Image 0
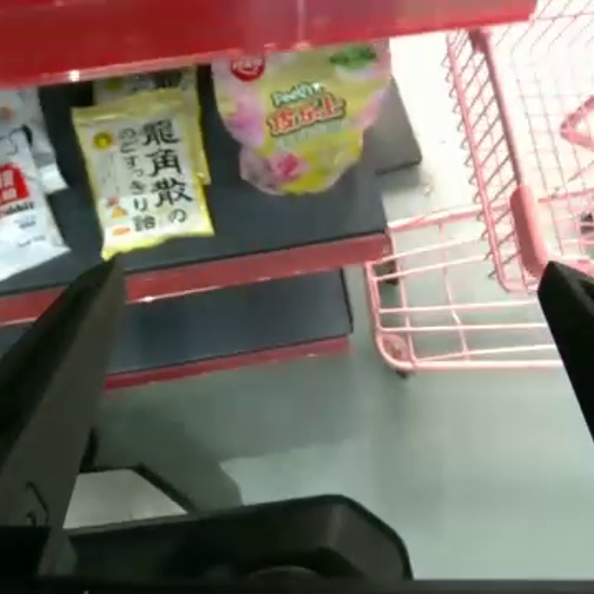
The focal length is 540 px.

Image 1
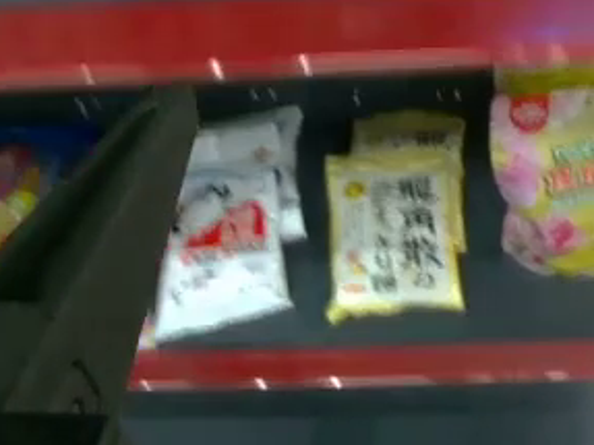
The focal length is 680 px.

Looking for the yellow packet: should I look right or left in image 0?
Left.
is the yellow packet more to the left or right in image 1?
Right.
